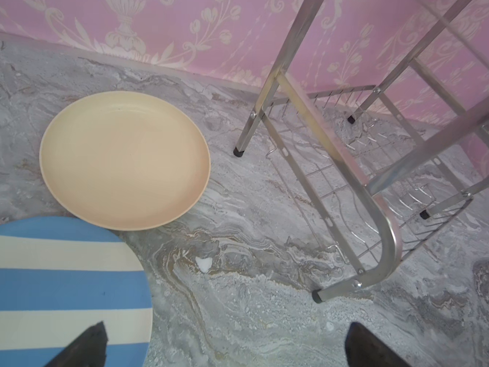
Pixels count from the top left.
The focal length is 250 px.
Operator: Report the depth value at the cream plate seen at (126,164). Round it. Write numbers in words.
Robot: thirty-three centimetres
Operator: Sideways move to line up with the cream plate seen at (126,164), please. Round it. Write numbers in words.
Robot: thirteen centimetres to the left
